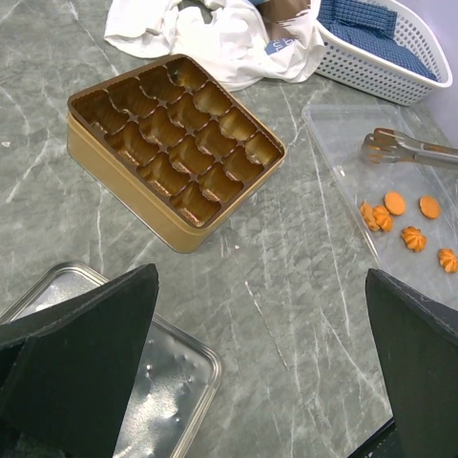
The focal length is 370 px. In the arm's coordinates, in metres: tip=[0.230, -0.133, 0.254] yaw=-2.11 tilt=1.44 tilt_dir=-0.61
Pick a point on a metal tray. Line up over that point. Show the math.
Metal tray: pixel (177, 379)
Going straight down, the gripper lands at: (147, 375)
Error right in the picture ~ 0.027 m
Error up in the picture ~ -0.001 m
Picture right, in the arm's axes = (cos(yaw), sin(yaw)) = (cos(-2.11), sin(-2.11)) = (-0.513, -0.858)
Picture up, in the arm's axes = (-sin(yaw), cos(yaw)) = (0.858, -0.513)
Move = error right * picture right + error up * picture up = 0.027 * (-0.513, -0.858) + (-0.001) * (0.858, -0.513) = (-0.015, -0.023) m
Target = tip + move = (0.230, -0.133) + (-0.015, -0.023) = (0.215, -0.156) m
Length of the move = sqrt((-0.015)**2 + (-0.023)**2) = 0.027 m
Lined up to begin with (within 0.02 m)? 0.027 >= 0.02, so no
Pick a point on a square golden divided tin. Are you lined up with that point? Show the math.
Square golden divided tin: pixel (158, 133)
Going straight down, the gripper lands at: (147, 375)
Error right in the picture ~ -0.042 m (measured parallel to the ground, though from here the point appears right of the landing spot)
Error up in the picture ~ 0.247 m
Picture right, in the arm's axes = (cos(yaw), sin(yaw)) = (cos(-2.11), sin(-2.11)) = (-0.513, -0.858)
Picture up, in the arm's axes = (-sin(yaw), cos(yaw)) = (0.858, -0.513)
Move = error right * picture right + error up * picture up = -0.042 * (-0.513, -0.858) + 0.247 * (0.858, -0.513) = (0.233, -0.091) m
Target = tip + move = (0.230, -0.133) + (0.233, -0.091) = (0.463, -0.224) m
Length of the move = sqrt(0.233**2 + (-0.091)**2) = 0.250 m
Lined up (within 0.02 m)? 0.250 >= 0.02, so no
